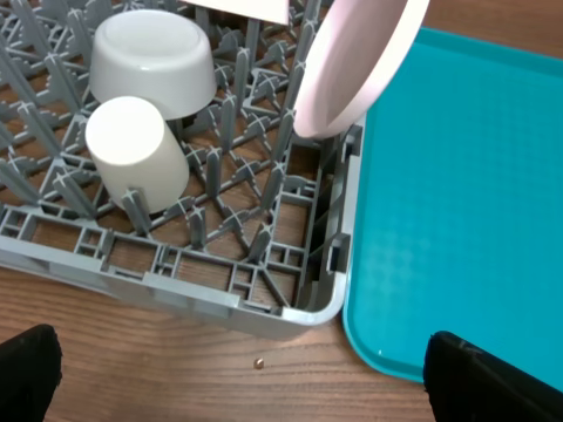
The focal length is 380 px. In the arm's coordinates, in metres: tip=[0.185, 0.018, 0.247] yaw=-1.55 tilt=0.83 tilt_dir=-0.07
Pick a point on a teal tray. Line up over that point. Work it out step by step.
Teal tray: pixel (486, 263)
Spot straight below the gripper: (212, 355)
Gap right in the image ≈ 0.273 m
Gap up in the image ≈ 0.089 m
Image right, in the arm's axes = (cos(yaw), sin(yaw)) = (cos(-1.55), sin(-1.55)) = (0.021, -1.000)
Image up, in the arm's axes = (-sin(yaw), cos(yaw)) = (1.000, 0.021)
Move = gap right × image right + gap up × image up = 0.273 × (0.021, -1.000) + 0.089 × (1.000, 0.021) = (0.095, -0.271) m
Goal = tip + move = (0.185, 0.018) + (0.095, -0.271) = (0.280, -0.253) m
Length of the move = √(0.095² + (-0.271)²) = 0.287 m
Lined up before the move (within 0.02 m)? 0.287 ≥ 0.02, so no
